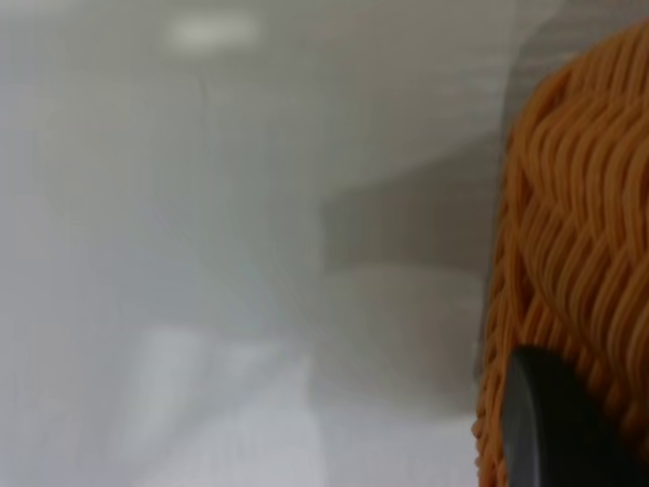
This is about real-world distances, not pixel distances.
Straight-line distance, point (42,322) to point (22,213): 3 centimeters.
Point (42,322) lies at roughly 16 centimeters from the camera.
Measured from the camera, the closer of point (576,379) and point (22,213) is point (576,379).
